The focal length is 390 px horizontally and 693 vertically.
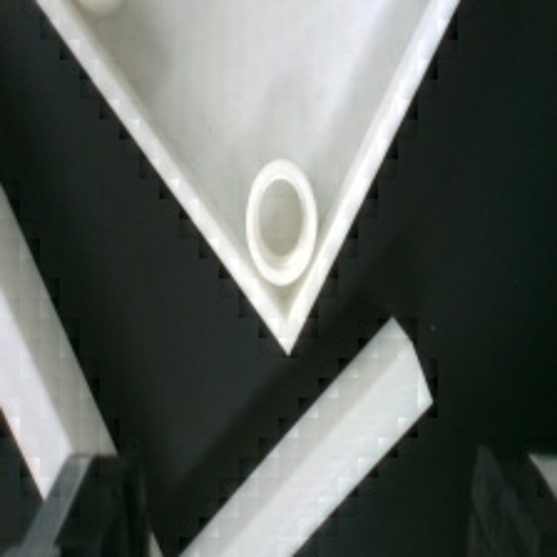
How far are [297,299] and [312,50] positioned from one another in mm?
73

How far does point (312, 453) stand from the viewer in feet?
0.628

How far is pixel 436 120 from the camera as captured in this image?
0.677 ft

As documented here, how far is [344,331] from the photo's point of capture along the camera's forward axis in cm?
21.5

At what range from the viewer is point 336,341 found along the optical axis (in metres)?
0.215

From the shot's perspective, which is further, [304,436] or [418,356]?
[418,356]

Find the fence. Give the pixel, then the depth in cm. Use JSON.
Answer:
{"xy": [324, 436], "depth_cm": 19.2}

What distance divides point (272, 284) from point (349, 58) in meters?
0.077

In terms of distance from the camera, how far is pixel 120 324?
0.688 feet

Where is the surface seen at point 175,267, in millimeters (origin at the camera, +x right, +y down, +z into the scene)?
(-57, -2, 208)

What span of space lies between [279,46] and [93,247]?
113 millimetres

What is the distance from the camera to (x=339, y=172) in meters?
0.206

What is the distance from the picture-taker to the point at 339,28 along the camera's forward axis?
20.0 cm

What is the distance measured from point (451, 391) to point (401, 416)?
0.155 feet

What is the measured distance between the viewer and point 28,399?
0.179 meters

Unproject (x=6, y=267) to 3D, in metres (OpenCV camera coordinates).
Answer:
(-0.124, -0.002, 0.176)
